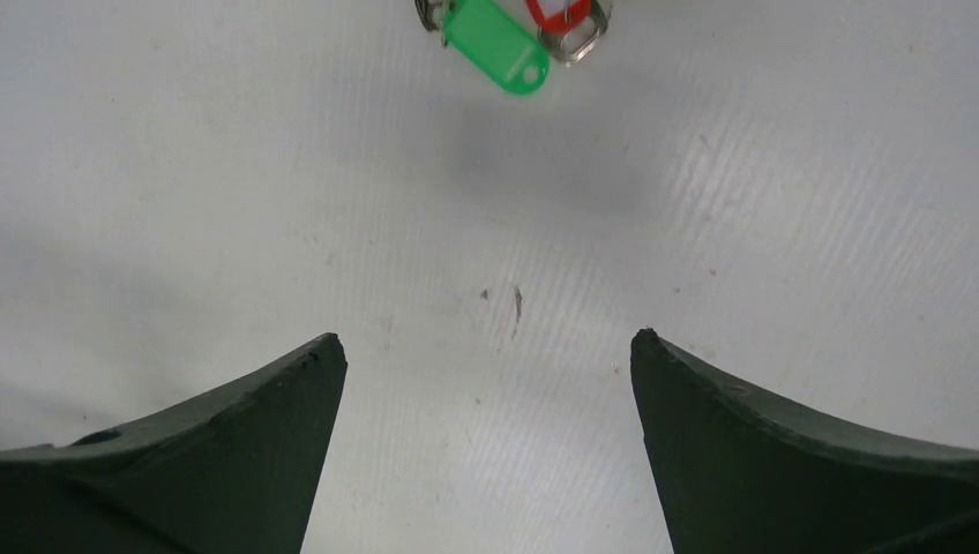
1. How far does the arm still need to advance before the fingertips are even with the green tag located at (x=491, y=39) in millimetres? Tell me briefly.
Still 113 millimeters.
